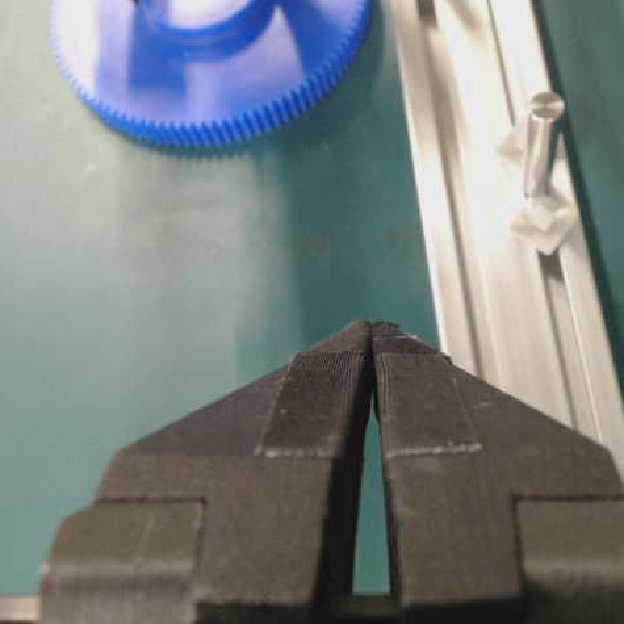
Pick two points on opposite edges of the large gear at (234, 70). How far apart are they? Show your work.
Physical span ≈ 13.5 cm
Endpoints: (63, 70), (344, 70)
Span in pixels = 344 − 63 = 281 px
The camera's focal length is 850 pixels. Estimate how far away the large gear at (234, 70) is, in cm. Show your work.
Distance = focal length × physical span / span in pixels = 850 × 13.5 / 281 = 40.8 cm
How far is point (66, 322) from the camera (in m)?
0.355
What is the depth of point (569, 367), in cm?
31.1
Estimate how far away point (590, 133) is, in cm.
36.1
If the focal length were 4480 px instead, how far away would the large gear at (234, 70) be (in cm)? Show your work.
Distance = focal length × physical span / span in pixels = 4480 × 13.5 / 281 = 215.2 cm
